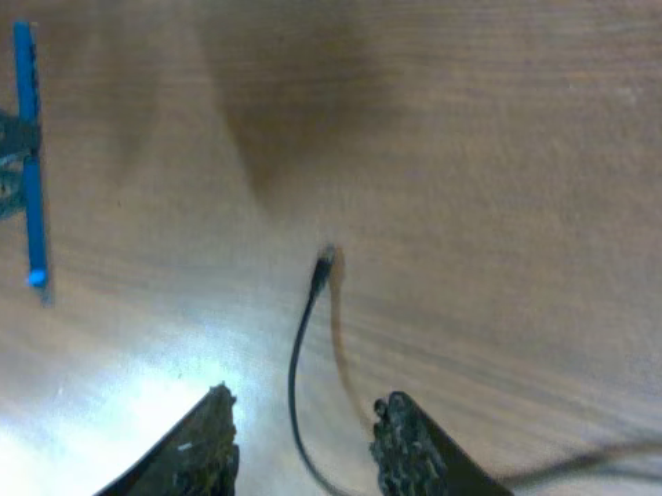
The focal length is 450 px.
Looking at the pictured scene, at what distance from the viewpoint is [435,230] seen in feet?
0.835

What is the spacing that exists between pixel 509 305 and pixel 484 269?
0.072 feet

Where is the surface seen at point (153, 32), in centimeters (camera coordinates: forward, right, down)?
(37.1, -15.1, -18.4)

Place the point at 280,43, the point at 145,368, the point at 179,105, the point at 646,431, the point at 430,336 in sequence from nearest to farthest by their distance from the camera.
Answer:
the point at 646,431 → the point at 430,336 → the point at 280,43 → the point at 179,105 → the point at 145,368

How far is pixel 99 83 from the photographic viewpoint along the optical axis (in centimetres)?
41.1

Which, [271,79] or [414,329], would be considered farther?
[271,79]

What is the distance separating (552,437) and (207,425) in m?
0.211

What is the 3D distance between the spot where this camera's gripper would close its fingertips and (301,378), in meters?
0.214

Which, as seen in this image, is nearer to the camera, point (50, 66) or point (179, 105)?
point (179, 105)

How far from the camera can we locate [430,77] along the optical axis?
25.4 cm

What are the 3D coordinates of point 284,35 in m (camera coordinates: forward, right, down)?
(0.303, -0.032, -0.146)

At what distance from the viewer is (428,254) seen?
0.842ft

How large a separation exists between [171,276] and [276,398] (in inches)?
5.29

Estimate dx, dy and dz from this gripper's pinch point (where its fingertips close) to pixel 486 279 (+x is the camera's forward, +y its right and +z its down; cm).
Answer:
(14.7, 8.7, -1.8)

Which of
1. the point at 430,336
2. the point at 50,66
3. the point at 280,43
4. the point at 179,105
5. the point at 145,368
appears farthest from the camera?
the point at 50,66

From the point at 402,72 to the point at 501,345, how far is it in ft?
0.534

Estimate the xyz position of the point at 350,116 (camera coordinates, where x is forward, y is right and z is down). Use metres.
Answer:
(0.279, 0.012, -0.082)

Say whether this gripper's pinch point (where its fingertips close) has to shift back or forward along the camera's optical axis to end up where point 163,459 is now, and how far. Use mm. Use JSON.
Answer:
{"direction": "back", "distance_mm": 32}

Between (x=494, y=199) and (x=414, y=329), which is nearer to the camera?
(x=494, y=199)

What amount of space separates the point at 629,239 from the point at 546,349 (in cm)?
6.5

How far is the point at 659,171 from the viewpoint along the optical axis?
0.203 meters

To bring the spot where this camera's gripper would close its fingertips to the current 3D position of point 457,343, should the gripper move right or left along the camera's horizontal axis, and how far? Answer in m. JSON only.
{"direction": "right", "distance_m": 0.074}

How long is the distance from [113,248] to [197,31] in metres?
0.204

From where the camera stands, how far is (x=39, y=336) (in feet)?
1.549

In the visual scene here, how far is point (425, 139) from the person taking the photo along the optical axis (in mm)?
256

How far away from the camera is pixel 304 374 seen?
11.81 inches

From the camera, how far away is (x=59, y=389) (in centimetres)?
45.4
